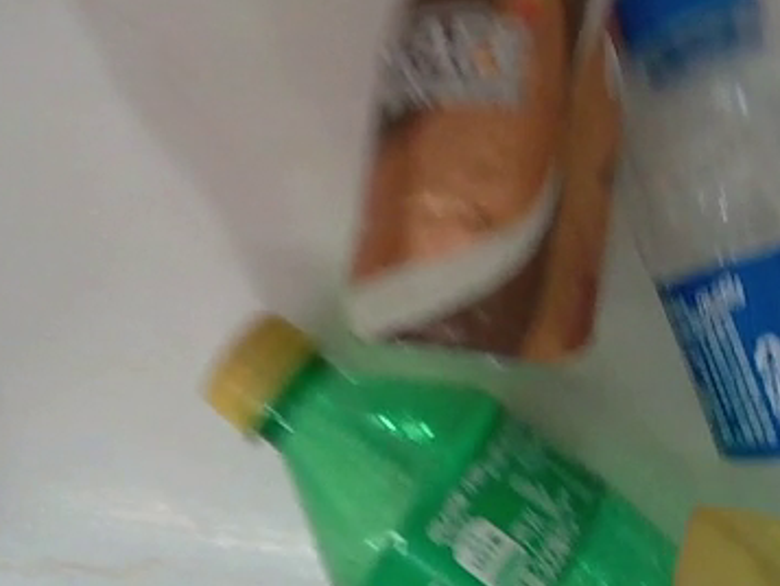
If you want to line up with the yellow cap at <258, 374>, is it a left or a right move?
Pretty sure it's left.
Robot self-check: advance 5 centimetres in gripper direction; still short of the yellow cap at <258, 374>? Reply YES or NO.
YES
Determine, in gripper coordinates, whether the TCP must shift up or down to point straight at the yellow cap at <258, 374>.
Shift down.
